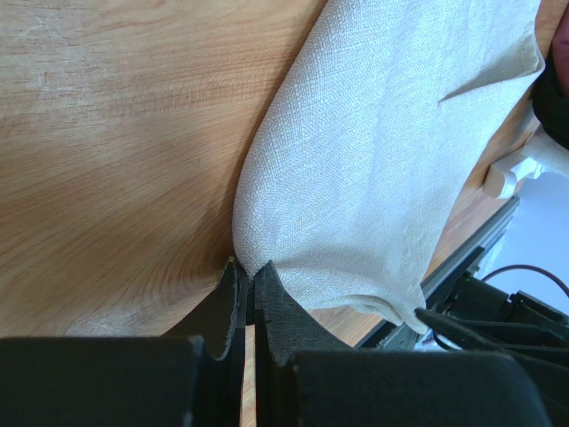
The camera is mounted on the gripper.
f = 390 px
The distance between the camera and the spot at (382, 71) comes out to 0.163 meters.
The distance between the camera and the spot at (205, 89) comes out to 0.107 meters.
The distance between the camera and the spot at (328, 96) comes out to 0.141 meters.
The distance between the camera and the spot at (389, 127) comes out to 0.190 meters.
The distance between the camera and the spot at (224, 122) comes out to 0.118 meters.
The distance between the camera and the spot at (499, 219) comes out to 0.659 meters.
